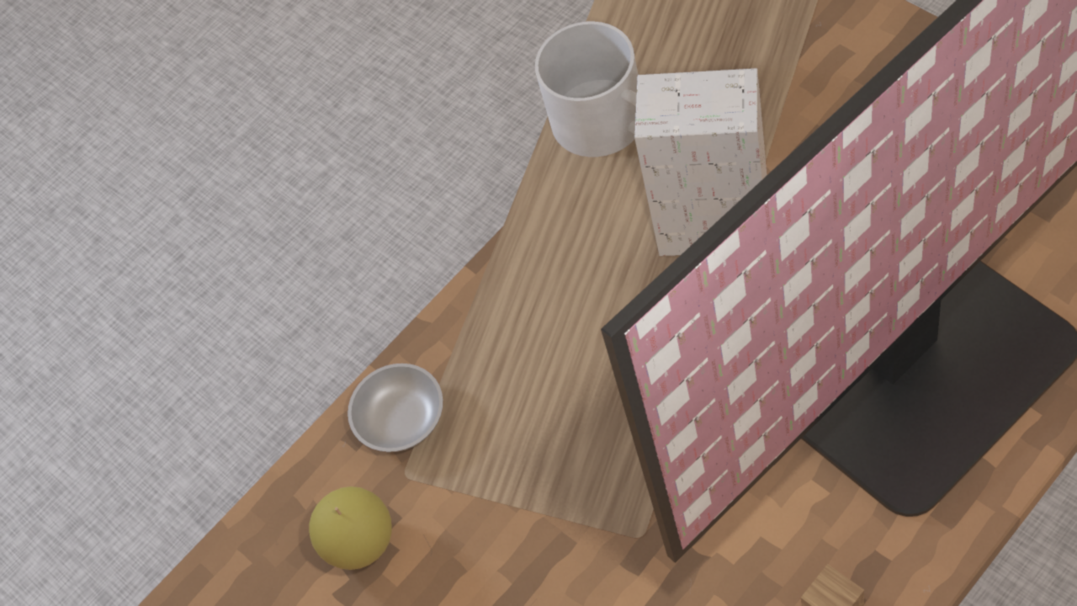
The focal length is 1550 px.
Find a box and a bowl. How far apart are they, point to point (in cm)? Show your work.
Box: pixel (697, 149), depth ~ 122.2 cm
Bowl: pixel (395, 407), depth ~ 133.2 cm
Difference across the image ~ 32.7 cm
Depth difference = 133.2 - 122.2 = 11.0 cm
Distance = sqrt(difference across the image**2 + depth difference**2) = sqrt(32.7**2 + 11.0**2) = 34.5 cm
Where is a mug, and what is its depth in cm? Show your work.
Location: (587, 74)
Opposite edges: (574, 24), (610, 153)
Apparent size = sqrt((610 - 574)**2 + (153 - 24)**2) = 134 px
True size ~ 12.2 cm
Distance = focal length * true size / apparent size = 1550 * 12.2 / 134 = 141.1 cm
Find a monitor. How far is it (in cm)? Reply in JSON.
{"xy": [865, 284], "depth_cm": 104.4}
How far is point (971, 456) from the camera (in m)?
1.21
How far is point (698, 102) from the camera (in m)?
1.22
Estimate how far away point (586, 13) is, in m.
2.32
